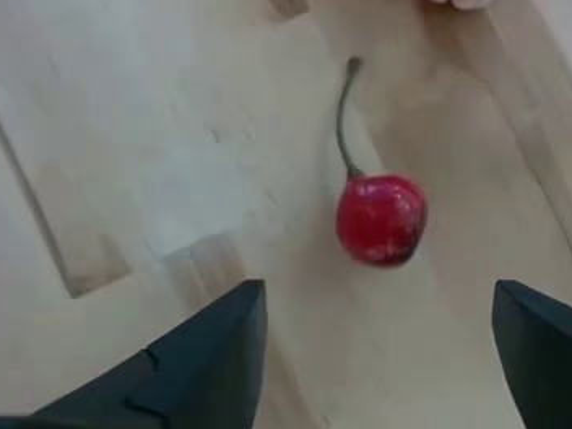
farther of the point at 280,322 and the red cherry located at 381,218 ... The point at 280,322.
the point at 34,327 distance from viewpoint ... 14 centimetres.
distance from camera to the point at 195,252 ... 14 centimetres.
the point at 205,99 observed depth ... 14 centimetres.
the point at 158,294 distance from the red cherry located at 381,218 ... 6 centimetres.
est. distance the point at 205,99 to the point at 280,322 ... 6 centimetres.
